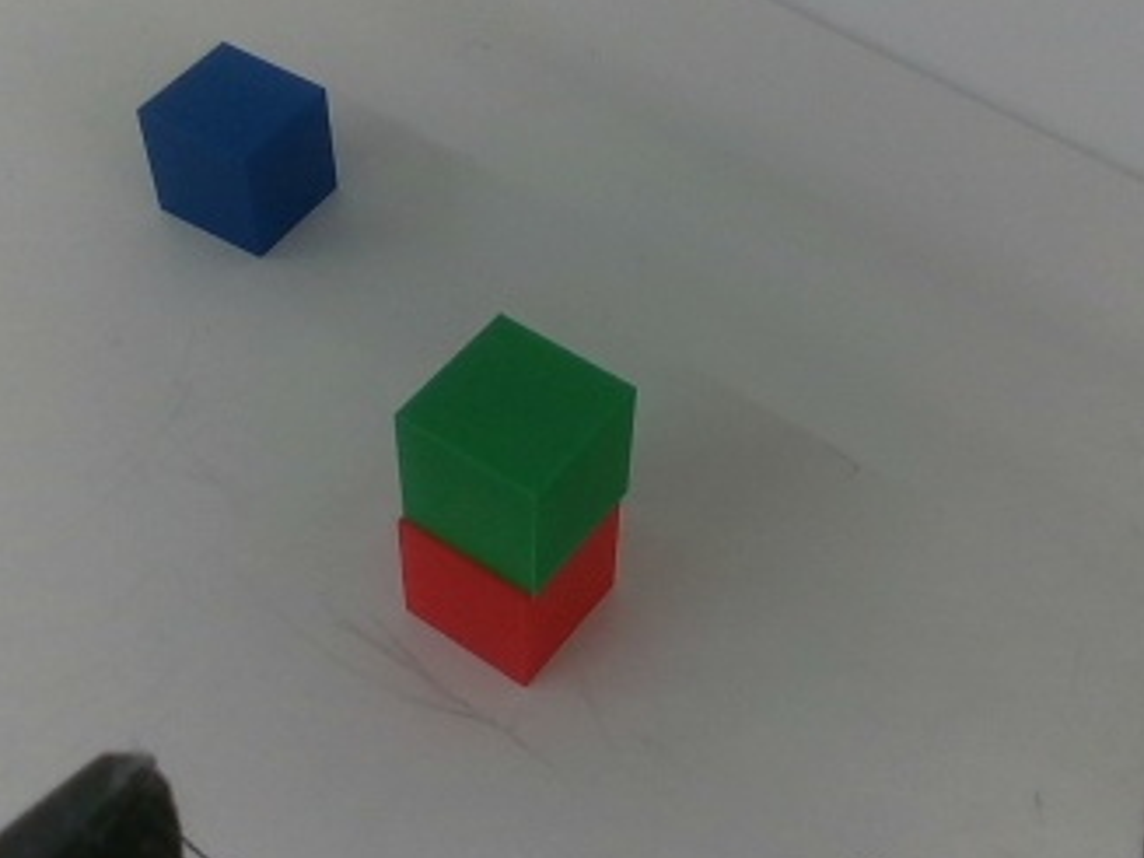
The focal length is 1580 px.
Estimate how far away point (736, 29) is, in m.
0.74
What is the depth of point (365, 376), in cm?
59.6
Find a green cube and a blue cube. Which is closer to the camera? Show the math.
Green cube: pixel (519, 418), depth: about 44.8 cm
Blue cube: pixel (239, 138), depth: about 59.4 cm
Depths: 44.8 < 59.4
Closer to the camera: green cube
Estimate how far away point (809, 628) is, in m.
0.54
